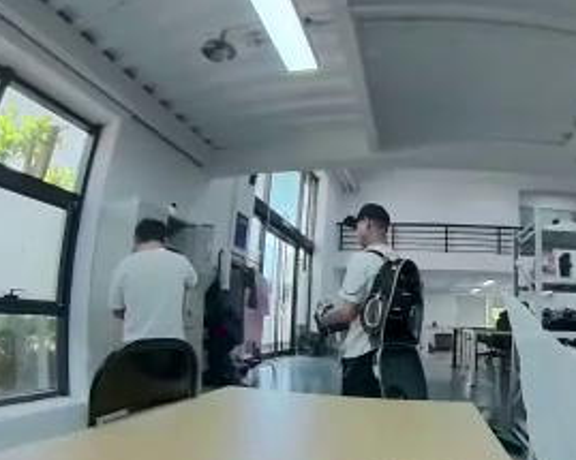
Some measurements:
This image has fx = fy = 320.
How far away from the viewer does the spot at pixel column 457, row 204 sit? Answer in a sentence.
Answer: It's roughly 4.8 m from the lens.
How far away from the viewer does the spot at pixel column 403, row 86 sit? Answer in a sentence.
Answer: It's roughly 2.4 m from the lens.
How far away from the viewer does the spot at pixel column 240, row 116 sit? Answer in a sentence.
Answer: It's roughly 3.1 m from the lens.
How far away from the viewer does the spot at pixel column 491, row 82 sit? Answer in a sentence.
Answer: It's roughly 2.1 m from the lens.
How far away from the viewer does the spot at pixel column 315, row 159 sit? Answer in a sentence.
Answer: It's roughly 3.2 m from the lens.
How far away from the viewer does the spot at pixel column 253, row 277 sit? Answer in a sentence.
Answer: It's roughly 4.0 m from the lens.
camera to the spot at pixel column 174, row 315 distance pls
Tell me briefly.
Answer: About 2.0 m.
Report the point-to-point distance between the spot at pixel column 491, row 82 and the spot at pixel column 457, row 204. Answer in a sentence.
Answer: I'd say 3.1 m.
